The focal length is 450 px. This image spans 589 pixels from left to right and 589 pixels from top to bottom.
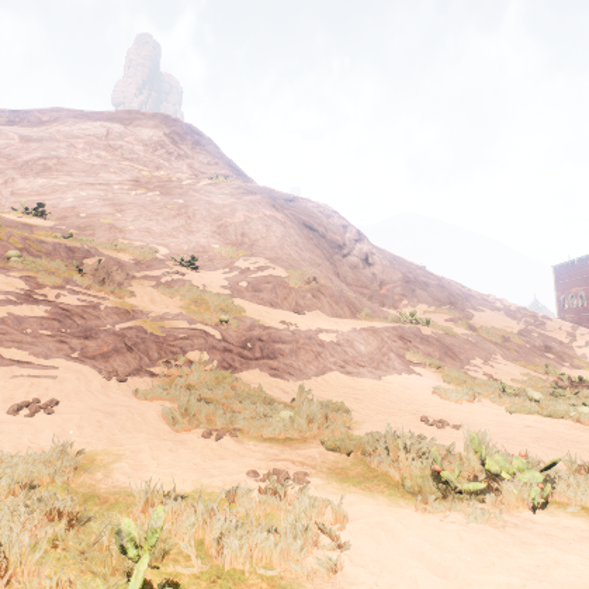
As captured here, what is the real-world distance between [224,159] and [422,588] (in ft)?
132

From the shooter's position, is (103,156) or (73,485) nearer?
(73,485)

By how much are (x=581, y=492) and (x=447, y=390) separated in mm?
6368

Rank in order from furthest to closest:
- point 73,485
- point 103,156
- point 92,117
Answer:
point 92,117
point 103,156
point 73,485

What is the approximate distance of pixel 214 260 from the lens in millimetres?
16533

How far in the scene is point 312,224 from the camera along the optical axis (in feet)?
83.6

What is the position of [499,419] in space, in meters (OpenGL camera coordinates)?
(3.56, -2.12, -8.23)

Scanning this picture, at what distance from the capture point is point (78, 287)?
405 inches

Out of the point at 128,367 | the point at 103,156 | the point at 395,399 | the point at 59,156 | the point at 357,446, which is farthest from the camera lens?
the point at 103,156

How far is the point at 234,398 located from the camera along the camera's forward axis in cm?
723

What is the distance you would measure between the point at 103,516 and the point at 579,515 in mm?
3560

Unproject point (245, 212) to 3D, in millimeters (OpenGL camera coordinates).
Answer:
(-2387, 3997, -21303)

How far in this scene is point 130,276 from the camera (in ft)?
37.9

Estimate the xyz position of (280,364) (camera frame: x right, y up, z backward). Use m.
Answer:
(-0.31, -1.44, -9.86)

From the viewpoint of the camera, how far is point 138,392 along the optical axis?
714cm

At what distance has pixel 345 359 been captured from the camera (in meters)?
11.1

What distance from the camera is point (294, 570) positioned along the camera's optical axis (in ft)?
8.63

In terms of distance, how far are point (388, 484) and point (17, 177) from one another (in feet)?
75.3

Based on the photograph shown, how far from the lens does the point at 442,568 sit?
2847 mm

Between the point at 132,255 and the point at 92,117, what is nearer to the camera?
the point at 132,255

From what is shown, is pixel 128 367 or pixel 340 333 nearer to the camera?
pixel 128 367

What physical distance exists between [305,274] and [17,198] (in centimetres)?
1312

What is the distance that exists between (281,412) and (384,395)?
3394 mm
